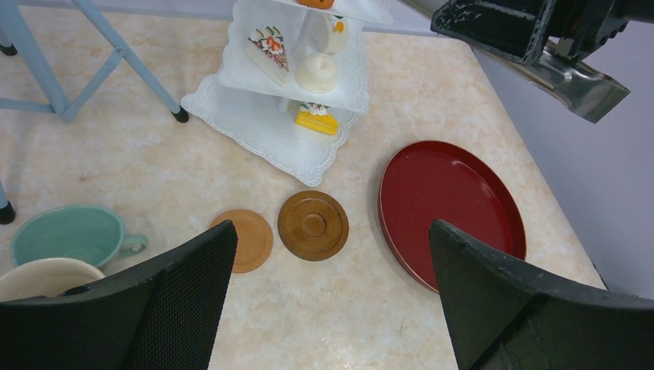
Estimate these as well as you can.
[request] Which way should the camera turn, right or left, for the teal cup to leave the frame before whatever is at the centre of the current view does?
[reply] right
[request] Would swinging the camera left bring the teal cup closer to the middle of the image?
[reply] yes
